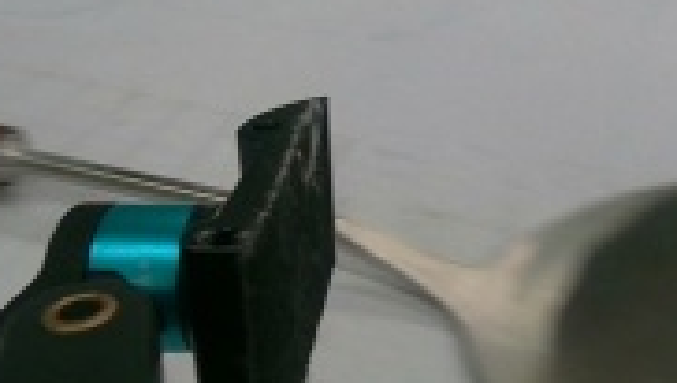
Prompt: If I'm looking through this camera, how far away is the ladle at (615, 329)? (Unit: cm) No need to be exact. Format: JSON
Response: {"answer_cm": 17}

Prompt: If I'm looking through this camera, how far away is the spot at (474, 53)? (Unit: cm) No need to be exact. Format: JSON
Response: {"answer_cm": 28}

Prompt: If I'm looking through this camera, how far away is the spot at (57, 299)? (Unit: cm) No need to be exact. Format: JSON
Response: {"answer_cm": 7}

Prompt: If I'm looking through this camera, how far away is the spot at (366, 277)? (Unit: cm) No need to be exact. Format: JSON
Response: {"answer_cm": 20}

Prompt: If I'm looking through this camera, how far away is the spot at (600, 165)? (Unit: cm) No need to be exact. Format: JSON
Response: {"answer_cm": 23}

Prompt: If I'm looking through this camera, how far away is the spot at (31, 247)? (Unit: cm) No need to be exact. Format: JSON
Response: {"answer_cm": 22}

